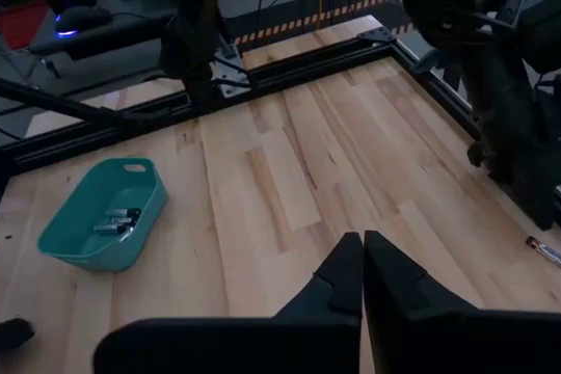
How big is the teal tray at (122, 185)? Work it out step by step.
Actual size ≈ 15.9 cm
Edges: (79, 266), (133, 158)
Size in the image = √((133 - 79)² + (266 - 158)²) = 121 px
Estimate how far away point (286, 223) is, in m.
0.438
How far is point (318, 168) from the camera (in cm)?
49.2
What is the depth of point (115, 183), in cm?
49.5
